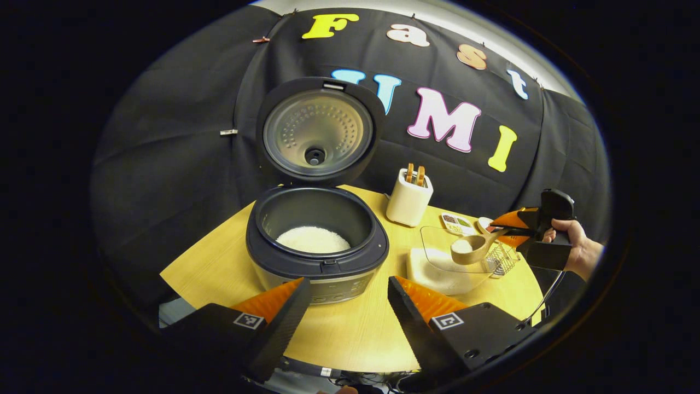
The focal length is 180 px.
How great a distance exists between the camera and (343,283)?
0.203 metres

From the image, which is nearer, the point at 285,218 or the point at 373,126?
the point at 373,126

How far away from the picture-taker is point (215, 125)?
0.566 meters

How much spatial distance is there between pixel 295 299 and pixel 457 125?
3.027 ft

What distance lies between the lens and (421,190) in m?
0.514

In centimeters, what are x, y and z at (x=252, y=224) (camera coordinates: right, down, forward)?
(-14.9, 3.9, 23.4)

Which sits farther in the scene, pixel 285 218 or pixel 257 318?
pixel 285 218

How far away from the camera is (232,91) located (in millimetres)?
561

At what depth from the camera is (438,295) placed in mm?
95

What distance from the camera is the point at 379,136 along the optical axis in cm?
30.9

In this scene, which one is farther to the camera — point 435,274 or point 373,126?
point 435,274

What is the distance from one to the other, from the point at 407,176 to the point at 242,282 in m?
0.563

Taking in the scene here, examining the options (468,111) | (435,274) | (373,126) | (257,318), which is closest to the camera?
(257,318)

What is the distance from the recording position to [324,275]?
0.187m

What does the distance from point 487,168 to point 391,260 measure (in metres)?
0.782

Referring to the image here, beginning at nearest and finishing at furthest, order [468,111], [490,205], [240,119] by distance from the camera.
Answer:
[468,111] → [240,119] → [490,205]

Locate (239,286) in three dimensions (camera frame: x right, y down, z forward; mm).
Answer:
(-211, 184, 246)

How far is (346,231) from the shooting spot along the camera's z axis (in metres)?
0.379

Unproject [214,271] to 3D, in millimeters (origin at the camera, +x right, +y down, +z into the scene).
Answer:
(-281, 165, 250)

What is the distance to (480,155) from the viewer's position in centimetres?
68.8

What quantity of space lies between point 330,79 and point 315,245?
1.139ft

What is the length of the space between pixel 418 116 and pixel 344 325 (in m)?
0.875

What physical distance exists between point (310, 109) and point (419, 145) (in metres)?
0.622
